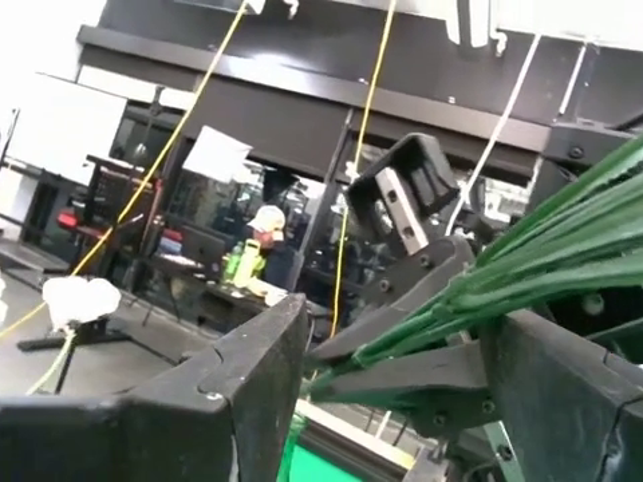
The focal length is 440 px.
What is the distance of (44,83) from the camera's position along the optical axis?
4.00 metres

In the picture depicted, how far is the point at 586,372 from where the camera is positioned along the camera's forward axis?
65mm

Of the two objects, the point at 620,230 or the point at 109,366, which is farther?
the point at 109,366

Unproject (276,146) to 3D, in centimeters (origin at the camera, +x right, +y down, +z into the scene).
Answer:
(-36.0, -77.1, 358.6)

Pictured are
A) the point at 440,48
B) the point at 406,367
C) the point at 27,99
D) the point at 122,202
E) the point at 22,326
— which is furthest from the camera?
the point at 27,99

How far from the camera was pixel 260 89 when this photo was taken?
12.032ft

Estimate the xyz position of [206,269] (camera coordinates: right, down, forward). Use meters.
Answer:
(-0.598, 0.153, 2.321)

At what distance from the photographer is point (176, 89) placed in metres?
3.87

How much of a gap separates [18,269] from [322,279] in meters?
2.39

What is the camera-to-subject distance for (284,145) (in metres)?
3.57

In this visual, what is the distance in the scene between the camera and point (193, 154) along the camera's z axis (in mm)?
3274

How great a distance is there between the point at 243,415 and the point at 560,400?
1.91 inches

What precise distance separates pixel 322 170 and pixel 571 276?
3.43 metres

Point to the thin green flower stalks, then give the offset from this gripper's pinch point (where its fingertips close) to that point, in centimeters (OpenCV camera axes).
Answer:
[611, 255], offset (3.8, -1.8, -3.1)

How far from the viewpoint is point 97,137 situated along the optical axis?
379.1 cm

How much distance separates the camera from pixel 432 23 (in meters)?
3.27

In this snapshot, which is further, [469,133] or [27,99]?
[27,99]

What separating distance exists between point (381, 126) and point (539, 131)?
3.695ft
